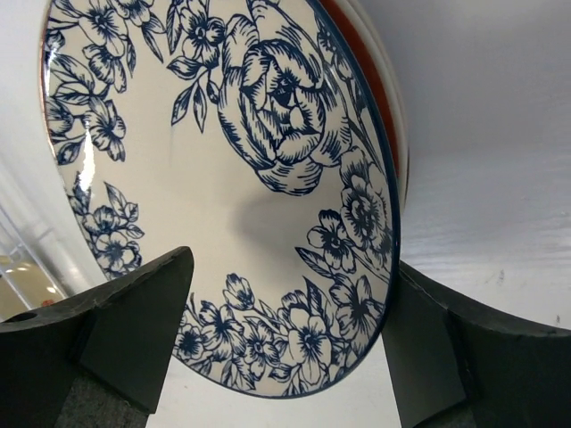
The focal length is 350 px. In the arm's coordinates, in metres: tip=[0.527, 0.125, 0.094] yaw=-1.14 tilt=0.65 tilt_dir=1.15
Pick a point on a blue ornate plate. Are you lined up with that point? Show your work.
Blue ornate plate: at (211, 129)
Spot straight below the gripper: (339, 200)
Offset right in the image ~ -0.046 m
Offset up in the image ~ 0.046 m
Image right, in the arm's axes = (cos(yaw), sin(yaw)) = (cos(-1.14), sin(-1.14)) = (0.418, -0.909)
Image up, in the arm's axes = (-sin(yaw), cos(yaw)) = (0.909, 0.418)
Move = offset right * image right + offset up * image up = -0.046 * (0.418, -0.909) + 0.046 * (0.909, 0.418) = (0.023, 0.061) m
Goal = tip + move = (0.527, 0.125) + (0.023, 0.061) = (0.550, 0.186) m
Distance to move = sqrt(0.023**2 + 0.061**2) = 0.065 m
Lined up (within 0.02 m)? 0.065 >= 0.02, so no
